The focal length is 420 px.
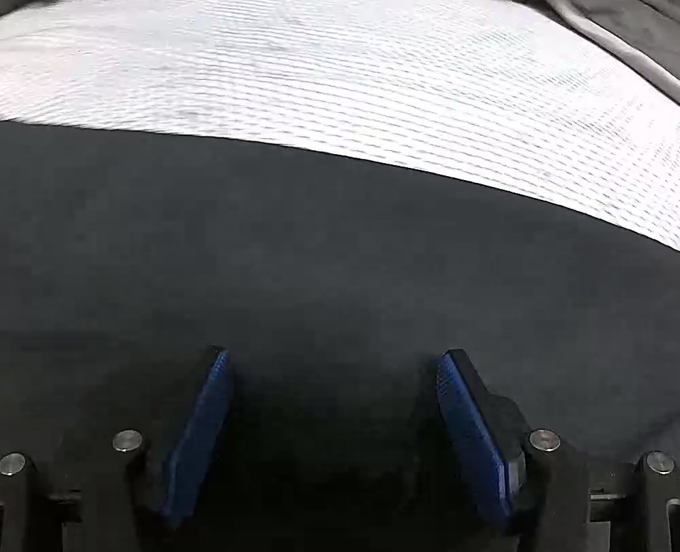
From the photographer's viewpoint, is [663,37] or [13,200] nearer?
[13,200]

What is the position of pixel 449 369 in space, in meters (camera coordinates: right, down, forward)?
(0.031, 0.027, 0.114)

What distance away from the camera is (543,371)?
0.429 feet

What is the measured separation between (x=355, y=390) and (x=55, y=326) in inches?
4.67

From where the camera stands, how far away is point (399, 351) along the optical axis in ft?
0.446

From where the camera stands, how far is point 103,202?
0.168 metres

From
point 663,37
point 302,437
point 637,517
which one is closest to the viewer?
point 637,517

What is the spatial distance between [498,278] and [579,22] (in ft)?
1.201

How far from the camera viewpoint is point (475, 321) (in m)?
0.141

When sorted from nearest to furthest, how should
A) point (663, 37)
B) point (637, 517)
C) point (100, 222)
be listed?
1. point (637, 517)
2. point (100, 222)
3. point (663, 37)

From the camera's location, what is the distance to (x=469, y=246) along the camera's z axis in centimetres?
15.9

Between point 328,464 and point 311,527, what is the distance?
0.021 m

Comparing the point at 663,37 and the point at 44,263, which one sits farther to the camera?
the point at 663,37

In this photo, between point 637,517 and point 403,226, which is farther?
point 403,226

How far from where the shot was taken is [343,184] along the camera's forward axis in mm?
174

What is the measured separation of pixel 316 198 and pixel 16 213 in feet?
0.504

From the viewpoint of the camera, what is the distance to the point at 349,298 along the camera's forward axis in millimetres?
147

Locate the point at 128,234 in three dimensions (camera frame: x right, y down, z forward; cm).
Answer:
(-8.9, -1.6, 16.0)

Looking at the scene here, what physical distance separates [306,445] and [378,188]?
10.6 centimetres

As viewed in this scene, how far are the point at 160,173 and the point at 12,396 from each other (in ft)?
0.391

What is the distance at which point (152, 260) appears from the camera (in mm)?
153

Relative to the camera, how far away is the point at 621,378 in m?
0.129

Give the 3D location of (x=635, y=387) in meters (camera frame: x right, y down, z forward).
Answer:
(0.112, 0.045, 0.127)
